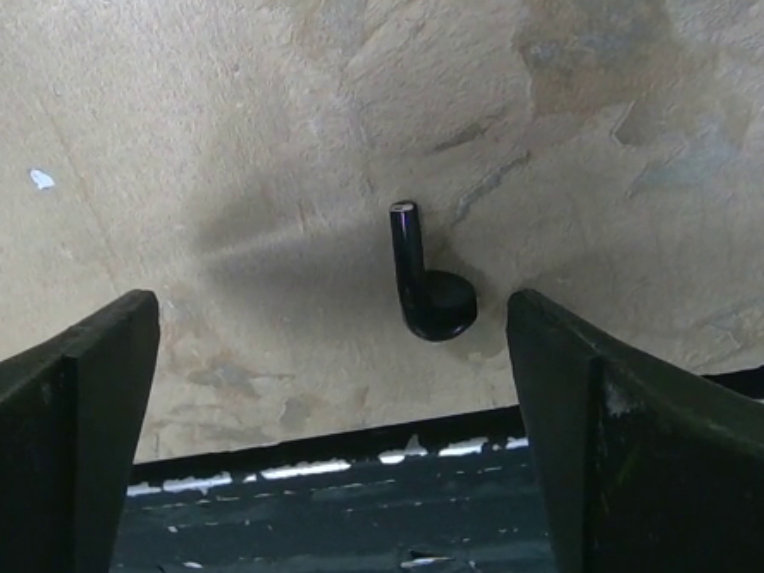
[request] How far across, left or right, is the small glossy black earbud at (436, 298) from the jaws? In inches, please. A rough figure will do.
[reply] Around 1 in to the right.
